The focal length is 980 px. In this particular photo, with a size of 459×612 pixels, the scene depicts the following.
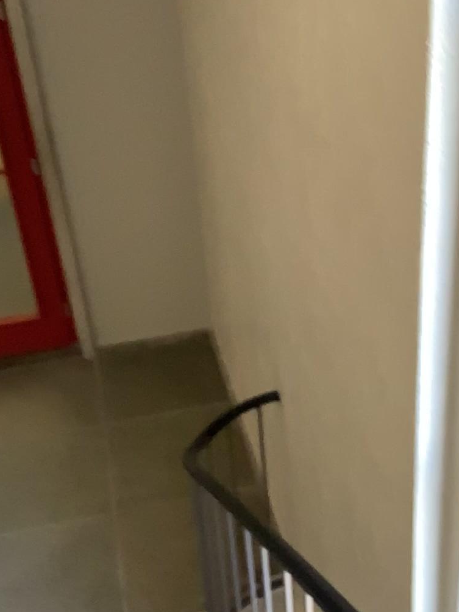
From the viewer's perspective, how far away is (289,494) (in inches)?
149

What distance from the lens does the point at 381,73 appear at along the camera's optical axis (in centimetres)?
180

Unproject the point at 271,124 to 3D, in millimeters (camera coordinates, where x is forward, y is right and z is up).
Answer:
(2970, 126, 541)

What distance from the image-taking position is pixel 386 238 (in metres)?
1.95

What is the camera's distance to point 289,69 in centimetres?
255

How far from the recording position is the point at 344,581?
9.96ft

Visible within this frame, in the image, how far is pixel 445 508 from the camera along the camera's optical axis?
197 centimetres

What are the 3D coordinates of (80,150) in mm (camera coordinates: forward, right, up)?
(4893, -738, 760)

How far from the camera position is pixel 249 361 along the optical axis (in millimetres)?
4428

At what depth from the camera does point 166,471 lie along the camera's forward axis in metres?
4.64

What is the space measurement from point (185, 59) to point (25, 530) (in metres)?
2.33

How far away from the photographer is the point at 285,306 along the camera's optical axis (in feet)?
10.6

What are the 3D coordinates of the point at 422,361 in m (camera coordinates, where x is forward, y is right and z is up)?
(1.81, 0.36, -0.10)
